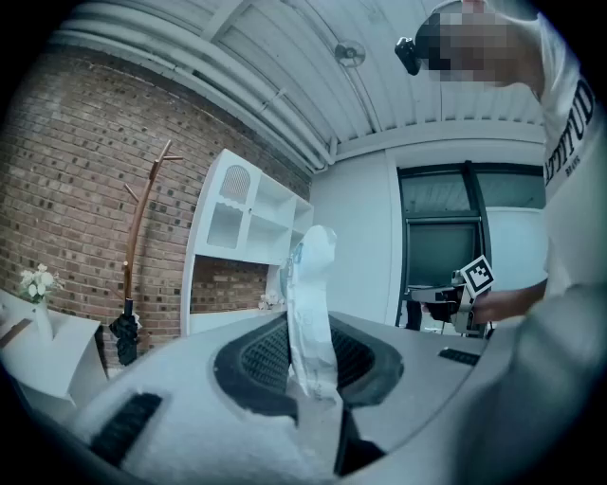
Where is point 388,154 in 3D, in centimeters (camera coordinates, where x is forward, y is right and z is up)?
(140.3, 100.6, 103.7)

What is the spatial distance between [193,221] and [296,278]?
3.300 feet

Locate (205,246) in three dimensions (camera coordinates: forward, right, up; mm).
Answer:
(667, -514, -25)

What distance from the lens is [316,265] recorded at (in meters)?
0.093

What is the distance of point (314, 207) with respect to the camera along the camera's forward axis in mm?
1876

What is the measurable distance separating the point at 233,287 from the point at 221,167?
91.5 cm

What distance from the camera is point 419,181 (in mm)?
1402

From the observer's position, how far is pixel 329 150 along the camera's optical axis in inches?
65.52

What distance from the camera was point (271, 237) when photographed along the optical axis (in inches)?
51.93

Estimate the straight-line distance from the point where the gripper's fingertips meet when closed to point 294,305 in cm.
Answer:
2.8

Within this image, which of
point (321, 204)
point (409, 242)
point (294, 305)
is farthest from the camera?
point (321, 204)

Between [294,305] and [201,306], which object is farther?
[201,306]

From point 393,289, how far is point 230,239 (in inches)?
53.78

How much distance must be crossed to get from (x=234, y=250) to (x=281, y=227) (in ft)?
1.612

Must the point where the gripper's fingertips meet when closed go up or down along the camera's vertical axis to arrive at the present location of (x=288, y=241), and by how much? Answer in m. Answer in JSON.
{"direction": "up", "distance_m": 0.061}

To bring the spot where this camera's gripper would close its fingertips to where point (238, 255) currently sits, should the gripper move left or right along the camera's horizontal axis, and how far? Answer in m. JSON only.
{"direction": "left", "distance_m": 0.401}

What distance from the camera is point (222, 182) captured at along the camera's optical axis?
732 mm

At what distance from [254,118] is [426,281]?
2320 millimetres

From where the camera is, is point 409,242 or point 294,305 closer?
point 294,305

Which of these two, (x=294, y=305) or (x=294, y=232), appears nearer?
(x=294, y=305)

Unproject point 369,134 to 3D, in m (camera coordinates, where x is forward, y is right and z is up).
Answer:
(1.473, 0.835, 1.374)

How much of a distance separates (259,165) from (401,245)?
157.5 cm

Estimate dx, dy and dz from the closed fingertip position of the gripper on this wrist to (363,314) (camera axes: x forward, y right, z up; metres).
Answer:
(1.135, 0.574, -0.647)

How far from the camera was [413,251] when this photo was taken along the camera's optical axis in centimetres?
132.4

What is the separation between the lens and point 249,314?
3.614 ft

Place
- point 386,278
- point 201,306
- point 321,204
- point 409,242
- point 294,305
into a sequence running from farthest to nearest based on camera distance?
point 321,204 > point 409,242 > point 386,278 > point 201,306 > point 294,305

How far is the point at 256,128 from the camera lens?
3.961 feet
